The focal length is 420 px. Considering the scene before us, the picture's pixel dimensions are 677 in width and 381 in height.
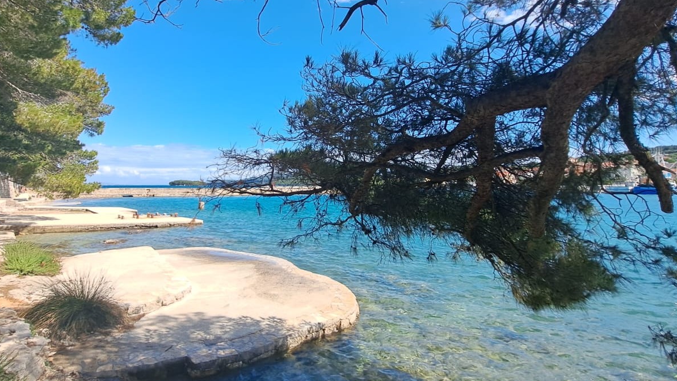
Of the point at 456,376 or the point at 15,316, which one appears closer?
the point at 15,316

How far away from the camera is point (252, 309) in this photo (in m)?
7.19

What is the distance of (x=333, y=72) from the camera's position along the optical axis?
308cm

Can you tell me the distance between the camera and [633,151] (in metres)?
2.62

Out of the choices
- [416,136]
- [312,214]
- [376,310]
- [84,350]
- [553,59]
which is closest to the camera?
[553,59]

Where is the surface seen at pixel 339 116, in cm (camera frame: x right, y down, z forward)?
(0, -52, 294)

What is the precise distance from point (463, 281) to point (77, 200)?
56.4 meters

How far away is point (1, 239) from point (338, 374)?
12.1 meters

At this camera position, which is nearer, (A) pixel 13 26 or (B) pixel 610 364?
(A) pixel 13 26

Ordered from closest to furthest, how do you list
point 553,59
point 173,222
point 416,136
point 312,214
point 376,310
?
point 553,59
point 416,136
point 312,214
point 376,310
point 173,222

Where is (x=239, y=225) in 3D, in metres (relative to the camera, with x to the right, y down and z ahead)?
(-6.75, 2.37, 28.43)

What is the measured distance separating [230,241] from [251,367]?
573 inches

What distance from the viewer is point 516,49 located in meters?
2.64

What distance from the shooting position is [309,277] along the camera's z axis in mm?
9889

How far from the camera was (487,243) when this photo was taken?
3095mm

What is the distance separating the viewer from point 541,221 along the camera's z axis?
8.45 feet

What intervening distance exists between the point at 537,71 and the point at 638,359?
21.4 ft

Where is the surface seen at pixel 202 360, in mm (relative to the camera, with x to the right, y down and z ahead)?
(-1640, 2041, 5065)

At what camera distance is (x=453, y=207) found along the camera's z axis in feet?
10.3

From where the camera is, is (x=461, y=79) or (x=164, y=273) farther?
(x=164, y=273)

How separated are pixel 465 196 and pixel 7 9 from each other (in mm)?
6538

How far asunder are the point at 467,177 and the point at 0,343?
14.8 feet

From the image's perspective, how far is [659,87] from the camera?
2751 mm
